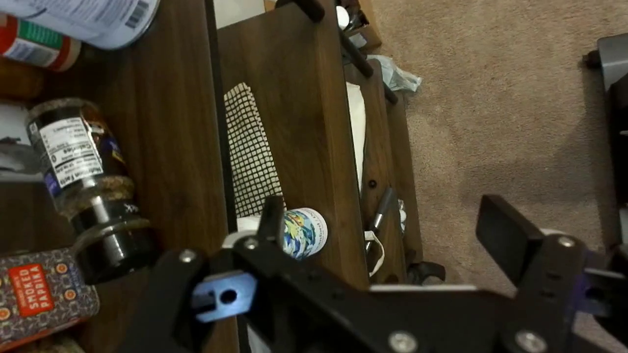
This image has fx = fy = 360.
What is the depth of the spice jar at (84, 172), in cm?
26.0
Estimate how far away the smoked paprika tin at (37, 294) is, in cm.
27.0
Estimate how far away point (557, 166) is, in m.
1.101
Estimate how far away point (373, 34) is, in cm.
124.3
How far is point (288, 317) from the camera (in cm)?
9.6
